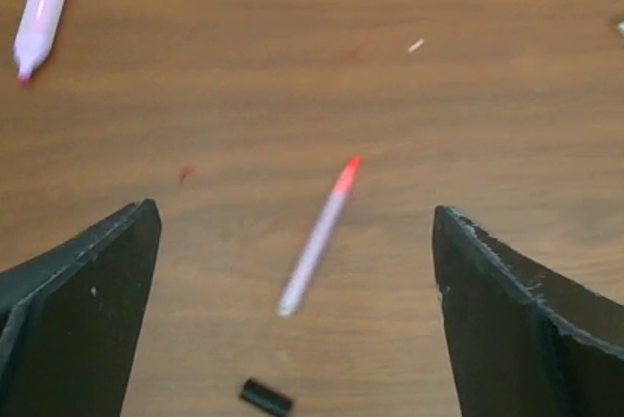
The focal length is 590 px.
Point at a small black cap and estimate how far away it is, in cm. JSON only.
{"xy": [264, 398], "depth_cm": 33.3}
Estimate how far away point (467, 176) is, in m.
0.37
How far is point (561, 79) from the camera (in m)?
0.39
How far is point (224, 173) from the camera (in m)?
0.38
